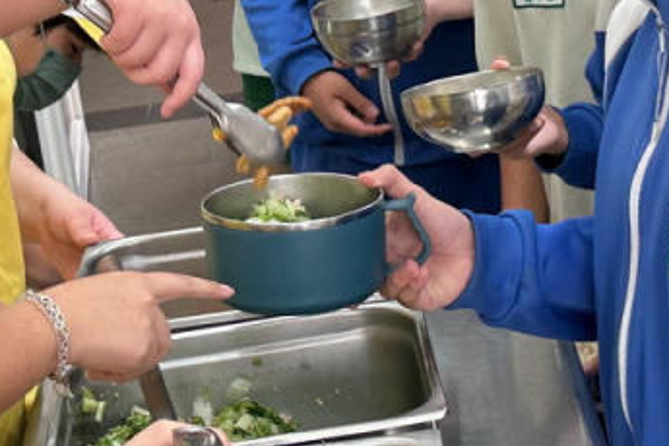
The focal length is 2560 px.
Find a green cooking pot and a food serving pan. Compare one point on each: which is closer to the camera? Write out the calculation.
Green cooking pot: at (301, 245), depth ≈ 184.9 cm
Food serving pan: at (282, 377), depth ≈ 223.3 cm
Compare the depths: 184.9 < 223.3
Closer: green cooking pot
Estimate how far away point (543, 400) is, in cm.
216.8
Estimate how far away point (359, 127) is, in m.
2.83
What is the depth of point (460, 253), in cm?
201.5
